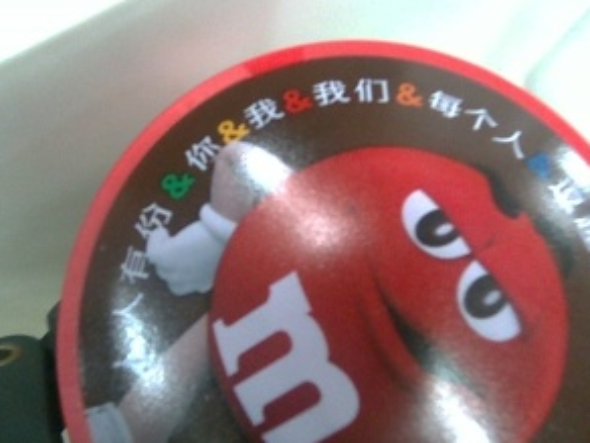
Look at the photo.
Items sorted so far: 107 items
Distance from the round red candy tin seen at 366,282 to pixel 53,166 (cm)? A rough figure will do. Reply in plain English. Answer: approx 5 cm
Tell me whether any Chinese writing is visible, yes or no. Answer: yes
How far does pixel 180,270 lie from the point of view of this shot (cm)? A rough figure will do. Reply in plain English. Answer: Maybe 4 cm.
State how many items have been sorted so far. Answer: 107 items
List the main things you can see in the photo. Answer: a round red-rimmed item with a cartoon candy character, a dark object at the left edge
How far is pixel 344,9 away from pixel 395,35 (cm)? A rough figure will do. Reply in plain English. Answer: 2 cm or so.
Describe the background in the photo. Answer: a pale, whitish surface, blurry
